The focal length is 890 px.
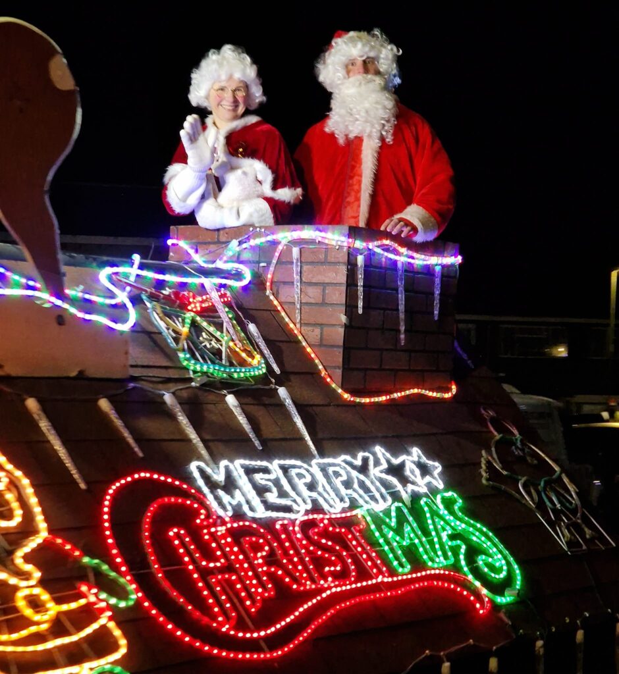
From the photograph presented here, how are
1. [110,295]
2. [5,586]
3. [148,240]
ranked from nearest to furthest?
[5,586] → [110,295] → [148,240]

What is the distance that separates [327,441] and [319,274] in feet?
2.88

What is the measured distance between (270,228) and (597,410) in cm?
1055

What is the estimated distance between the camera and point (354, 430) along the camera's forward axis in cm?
395

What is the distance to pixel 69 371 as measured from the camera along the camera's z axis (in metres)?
3.22

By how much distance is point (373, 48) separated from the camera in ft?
16.3

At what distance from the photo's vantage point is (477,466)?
4266 mm

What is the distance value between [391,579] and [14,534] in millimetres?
1444

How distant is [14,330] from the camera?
121 inches

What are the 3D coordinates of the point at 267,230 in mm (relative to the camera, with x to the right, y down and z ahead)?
(-209, -522, 4359)

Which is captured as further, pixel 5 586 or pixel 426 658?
pixel 426 658

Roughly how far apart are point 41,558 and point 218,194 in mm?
2484

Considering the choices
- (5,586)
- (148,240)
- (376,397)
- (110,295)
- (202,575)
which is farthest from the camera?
(148,240)

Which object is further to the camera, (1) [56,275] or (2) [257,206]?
(2) [257,206]

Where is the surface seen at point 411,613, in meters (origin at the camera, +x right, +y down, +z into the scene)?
(0.38, 1.04, 3.34)

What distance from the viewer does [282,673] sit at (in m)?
2.83

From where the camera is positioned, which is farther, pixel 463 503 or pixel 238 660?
pixel 463 503

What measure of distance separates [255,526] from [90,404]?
2.41ft

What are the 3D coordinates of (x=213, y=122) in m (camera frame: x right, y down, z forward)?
(-0.51, -1.14, 4.72)

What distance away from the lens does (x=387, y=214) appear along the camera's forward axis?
480 centimetres

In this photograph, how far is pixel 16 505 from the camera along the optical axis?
2645mm

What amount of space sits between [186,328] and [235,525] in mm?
936

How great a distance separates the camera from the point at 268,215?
14.8 ft
